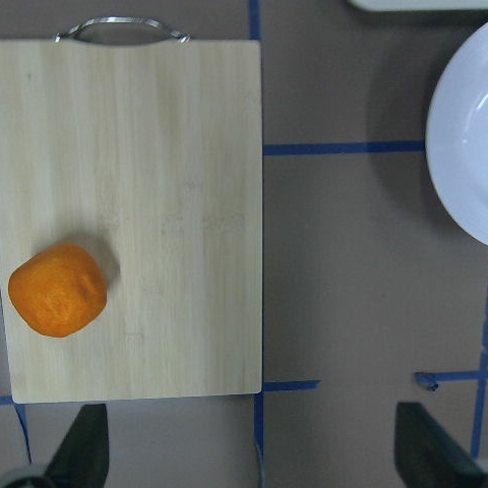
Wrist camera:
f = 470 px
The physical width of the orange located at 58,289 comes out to 2.5 inches.
